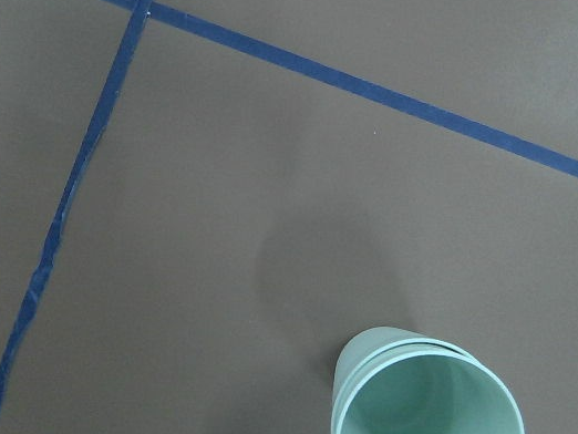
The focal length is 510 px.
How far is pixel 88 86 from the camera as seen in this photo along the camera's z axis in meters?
0.30

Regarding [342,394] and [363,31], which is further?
[363,31]

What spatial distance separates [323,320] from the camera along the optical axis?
302mm

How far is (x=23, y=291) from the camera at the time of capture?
0.991 ft

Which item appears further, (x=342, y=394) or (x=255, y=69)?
(x=255, y=69)

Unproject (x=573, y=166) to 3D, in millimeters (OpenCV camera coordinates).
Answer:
(170, -30, 304)

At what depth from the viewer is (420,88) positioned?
0.30 metres

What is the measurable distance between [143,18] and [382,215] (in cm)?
18.3

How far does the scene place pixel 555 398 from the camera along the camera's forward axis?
0.30 meters

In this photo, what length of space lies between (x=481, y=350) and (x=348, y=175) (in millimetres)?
131

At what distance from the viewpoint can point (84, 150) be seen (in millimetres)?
304

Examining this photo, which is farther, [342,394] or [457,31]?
[457,31]

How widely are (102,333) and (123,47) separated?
168mm

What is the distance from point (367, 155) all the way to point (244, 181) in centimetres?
7.4

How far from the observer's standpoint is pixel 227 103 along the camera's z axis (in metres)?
0.30

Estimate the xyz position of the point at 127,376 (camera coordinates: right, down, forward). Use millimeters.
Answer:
(-94, 93, 302)

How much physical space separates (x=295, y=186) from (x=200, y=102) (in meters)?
0.07

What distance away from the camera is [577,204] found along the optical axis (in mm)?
303

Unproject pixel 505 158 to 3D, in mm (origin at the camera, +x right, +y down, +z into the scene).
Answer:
(129, -35, 304)

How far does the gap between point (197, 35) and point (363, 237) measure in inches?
6.07

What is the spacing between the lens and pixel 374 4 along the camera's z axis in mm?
304
